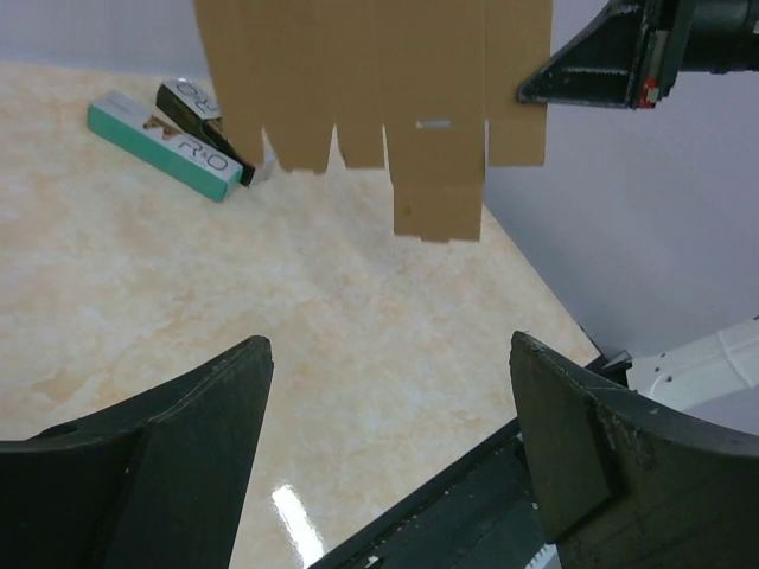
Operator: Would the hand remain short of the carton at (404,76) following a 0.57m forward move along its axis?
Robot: no
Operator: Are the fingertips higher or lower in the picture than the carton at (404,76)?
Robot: lower
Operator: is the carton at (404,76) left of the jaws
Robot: no
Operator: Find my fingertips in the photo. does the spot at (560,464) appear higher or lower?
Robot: lower
